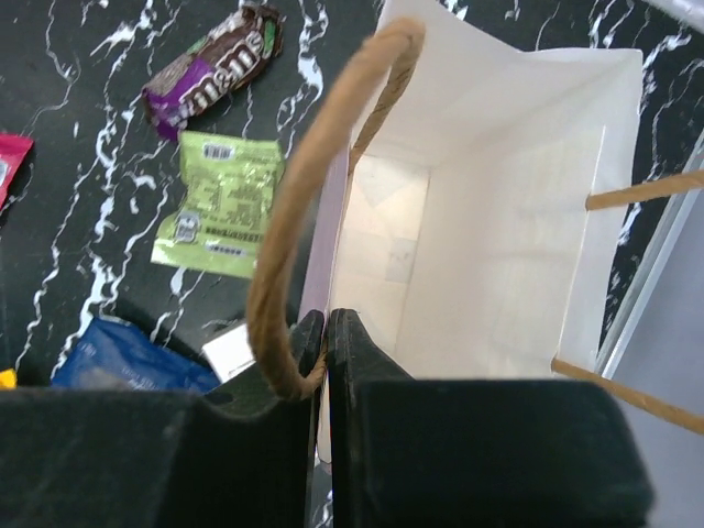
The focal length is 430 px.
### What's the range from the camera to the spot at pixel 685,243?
392 mm

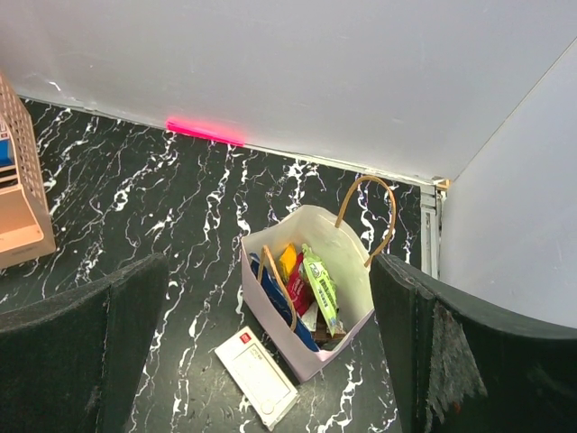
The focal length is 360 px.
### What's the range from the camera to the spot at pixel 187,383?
475 mm

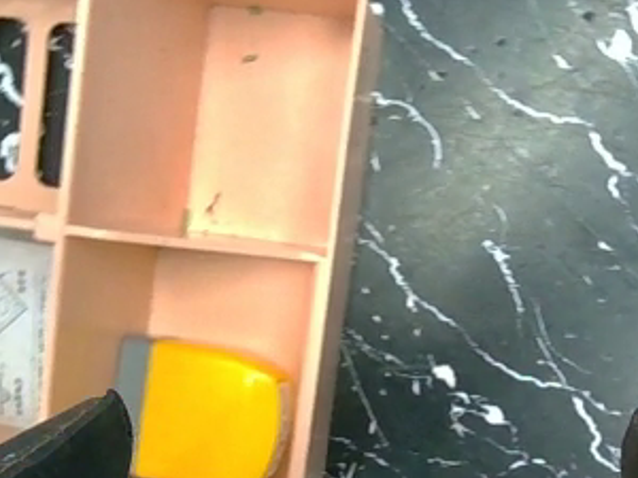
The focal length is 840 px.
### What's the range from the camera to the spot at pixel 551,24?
280 mm

